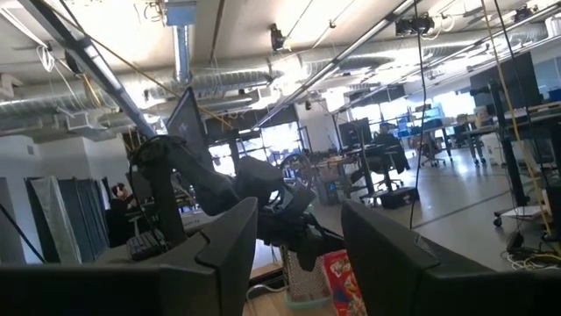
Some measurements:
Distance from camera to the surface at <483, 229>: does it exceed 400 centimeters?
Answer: No
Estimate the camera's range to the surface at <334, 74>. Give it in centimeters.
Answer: About 509.9 centimeters
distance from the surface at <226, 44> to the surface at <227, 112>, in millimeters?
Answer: About 1525 millimeters
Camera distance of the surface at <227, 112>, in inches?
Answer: About 209.3 inches
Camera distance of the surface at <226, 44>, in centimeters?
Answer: About 401.0 centimeters
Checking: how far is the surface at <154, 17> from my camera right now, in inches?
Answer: About 121.2 inches
